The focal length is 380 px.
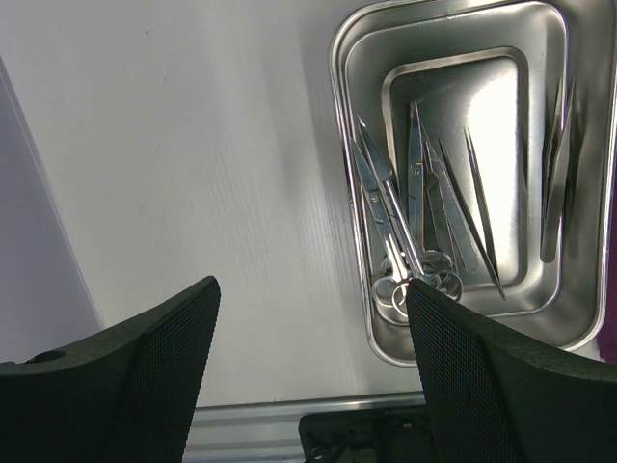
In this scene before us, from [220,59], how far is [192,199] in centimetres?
10.6

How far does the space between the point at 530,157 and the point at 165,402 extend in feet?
0.89

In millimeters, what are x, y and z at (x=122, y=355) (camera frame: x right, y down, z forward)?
(-39, 25, 76)

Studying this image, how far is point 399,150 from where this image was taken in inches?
10.55

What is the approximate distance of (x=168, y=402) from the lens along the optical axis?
0.10 metres

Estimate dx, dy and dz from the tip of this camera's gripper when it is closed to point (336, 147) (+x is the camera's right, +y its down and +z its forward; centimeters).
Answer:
(1.7, -8.4, 12.5)

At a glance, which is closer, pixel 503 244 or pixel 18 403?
pixel 18 403

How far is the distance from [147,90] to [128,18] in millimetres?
48

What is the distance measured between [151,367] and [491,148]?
25.5 cm

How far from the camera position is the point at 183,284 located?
0.32 m

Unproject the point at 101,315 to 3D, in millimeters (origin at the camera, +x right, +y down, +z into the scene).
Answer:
(-196, 75, 342)

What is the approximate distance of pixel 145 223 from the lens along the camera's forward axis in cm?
30.8

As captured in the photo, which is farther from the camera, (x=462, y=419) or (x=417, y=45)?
(x=417, y=45)

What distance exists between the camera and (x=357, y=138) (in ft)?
0.88

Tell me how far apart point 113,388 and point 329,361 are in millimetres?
278

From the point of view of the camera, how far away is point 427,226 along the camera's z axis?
0.28 m

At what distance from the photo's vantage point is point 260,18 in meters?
0.25

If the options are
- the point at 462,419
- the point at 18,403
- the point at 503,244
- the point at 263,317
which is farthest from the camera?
the point at 263,317

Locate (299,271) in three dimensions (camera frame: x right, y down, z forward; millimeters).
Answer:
(-13, 30, 308)

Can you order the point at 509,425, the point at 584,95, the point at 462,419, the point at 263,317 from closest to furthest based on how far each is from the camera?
the point at 509,425, the point at 462,419, the point at 584,95, the point at 263,317

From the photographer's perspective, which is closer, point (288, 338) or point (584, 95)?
point (584, 95)

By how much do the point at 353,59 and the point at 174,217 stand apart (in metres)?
0.18

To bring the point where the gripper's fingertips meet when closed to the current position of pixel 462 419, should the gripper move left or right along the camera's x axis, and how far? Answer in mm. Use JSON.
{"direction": "right", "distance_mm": 38}

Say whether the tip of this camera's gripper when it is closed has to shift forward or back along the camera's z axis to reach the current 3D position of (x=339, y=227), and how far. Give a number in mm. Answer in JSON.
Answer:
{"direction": "forward", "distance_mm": 144}

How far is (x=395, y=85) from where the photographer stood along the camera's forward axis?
25.6 cm

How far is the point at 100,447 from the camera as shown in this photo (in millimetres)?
69

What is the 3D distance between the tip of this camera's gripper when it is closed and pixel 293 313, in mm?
179
